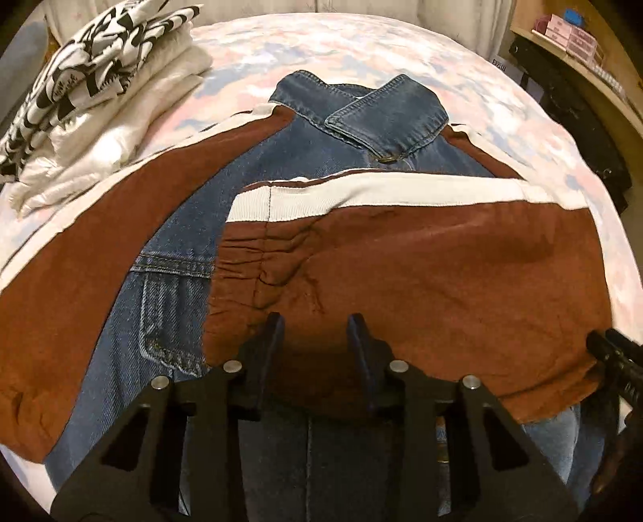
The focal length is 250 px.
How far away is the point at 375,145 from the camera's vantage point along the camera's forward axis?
19.6cm

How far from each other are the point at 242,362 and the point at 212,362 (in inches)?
1.68

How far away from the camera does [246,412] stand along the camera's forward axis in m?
0.063

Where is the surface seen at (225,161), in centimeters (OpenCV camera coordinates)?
(-6.9, -7.2, 17.1)

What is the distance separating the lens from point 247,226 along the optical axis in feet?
0.458

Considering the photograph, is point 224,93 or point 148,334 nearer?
point 148,334

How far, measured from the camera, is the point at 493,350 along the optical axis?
0.376ft

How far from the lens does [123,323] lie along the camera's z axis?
11.4cm

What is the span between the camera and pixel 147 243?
0.138 m

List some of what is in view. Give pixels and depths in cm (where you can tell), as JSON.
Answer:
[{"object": "jacket", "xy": [257, 209], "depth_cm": 14.5}, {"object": "bed", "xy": [362, 48], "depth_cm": 39.9}, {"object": "shelf", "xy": [579, 44]}]

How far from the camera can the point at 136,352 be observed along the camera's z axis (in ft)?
0.356

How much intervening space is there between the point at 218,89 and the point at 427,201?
305mm

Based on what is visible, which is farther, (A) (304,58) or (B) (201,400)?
(A) (304,58)

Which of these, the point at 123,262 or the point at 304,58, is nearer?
the point at 123,262

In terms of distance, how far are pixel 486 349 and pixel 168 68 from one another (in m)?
0.442

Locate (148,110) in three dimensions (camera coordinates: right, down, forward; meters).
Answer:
(-0.198, -0.172, 0.206)

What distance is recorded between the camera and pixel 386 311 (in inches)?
4.83

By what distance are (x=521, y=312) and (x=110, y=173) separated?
0.371 m
